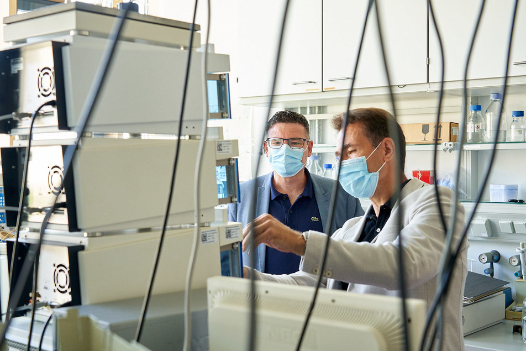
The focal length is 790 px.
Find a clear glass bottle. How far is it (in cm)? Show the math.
Position in the image: (494, 119)
Endpoints: (495, 93), (497, 141)
Apparent size = sqrt((497 - 495)^2 + (141 - 93)^2) = 48 px
Physical size ≈ 18.4 cm
Distance from the camera = focal length * physical size / apparent size = 790 * 18.4 / 48 = 302.8 cm
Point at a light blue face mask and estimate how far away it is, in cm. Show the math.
Position in the image: (358, 176)
Endpoints: (354, 158), (363, 197)
Apparent size = sqrt((363 - 354)^2 + (197 - 158)^2) = 40 px
Physical size ≈ 11.4 cm
Distance from the camera = focal length * physical size / apparent size = 790 * 11.4 / 40 = 225.2 cm
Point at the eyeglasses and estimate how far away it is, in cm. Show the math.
Position in the image: (289, 141)
Endpoints: (265, 140), (308, 141)
Apparent size = sqrt((308 - 265)^2 + (141 - 140)^2) = 43 px
Physical size ≈ 15.2 cm
Distance from the camera = focal length * physical size / apparent size = 790 * 15.2 / 43 = 279.3 cm
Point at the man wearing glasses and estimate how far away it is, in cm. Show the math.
Position in the image: (290, 193)
Endpoints: (284, 273), (295, 112)
Apparent size = sqrt((295 - 284)^2 + (273 - 112)^2) = 161 px
Physical size ≈ 57.7 cm
Distance from the camera = focal length * physical size / apparent size = 790 * 57.7 / 161 = 283.1 cm
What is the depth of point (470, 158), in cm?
313.2
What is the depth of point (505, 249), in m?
3.070
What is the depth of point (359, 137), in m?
2.272
